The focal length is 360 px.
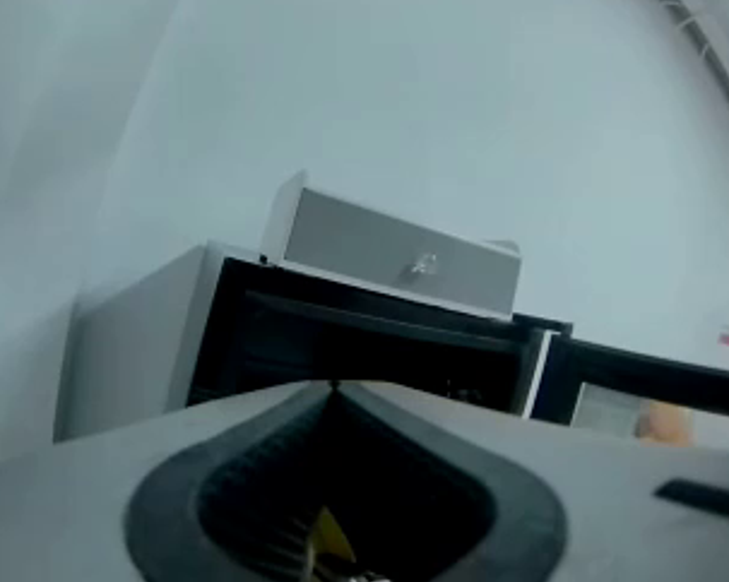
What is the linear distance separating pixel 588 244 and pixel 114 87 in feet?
3.96

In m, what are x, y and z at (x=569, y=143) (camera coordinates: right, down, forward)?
(0.584, -0.384, 0.900)

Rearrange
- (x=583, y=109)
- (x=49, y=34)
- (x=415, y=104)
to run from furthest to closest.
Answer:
(x=583, y=109), (x=415, y=104), (x=49, y=34)

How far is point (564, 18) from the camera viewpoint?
826mm

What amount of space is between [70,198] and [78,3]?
0.29 metres

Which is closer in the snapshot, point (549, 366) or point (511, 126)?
point (549, 366)

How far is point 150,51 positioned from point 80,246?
30.4 cm

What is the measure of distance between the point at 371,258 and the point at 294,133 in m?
0.37

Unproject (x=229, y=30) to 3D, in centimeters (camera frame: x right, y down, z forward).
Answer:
(-21.7, -41.9, 46.3)

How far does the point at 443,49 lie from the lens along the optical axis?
0.66m

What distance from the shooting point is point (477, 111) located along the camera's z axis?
73.7 cm

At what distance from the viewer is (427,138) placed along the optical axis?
27.25 inches

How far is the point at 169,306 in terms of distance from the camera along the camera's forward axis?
19.49 inches

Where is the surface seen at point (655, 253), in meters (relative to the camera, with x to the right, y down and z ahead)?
(1.146, -0.087, 1.259)

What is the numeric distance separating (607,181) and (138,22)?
1279mm

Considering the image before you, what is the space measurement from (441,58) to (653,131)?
1070 millimetres

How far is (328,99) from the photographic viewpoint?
0.57m

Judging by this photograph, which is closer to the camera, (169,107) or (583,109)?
(169,107)

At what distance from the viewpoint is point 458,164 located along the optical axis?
0.74 meters

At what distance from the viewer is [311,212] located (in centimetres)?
27.6

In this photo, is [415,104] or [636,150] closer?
[415,104]

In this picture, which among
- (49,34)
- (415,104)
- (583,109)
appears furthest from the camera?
(583,109)

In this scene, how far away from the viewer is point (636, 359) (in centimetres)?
34.5
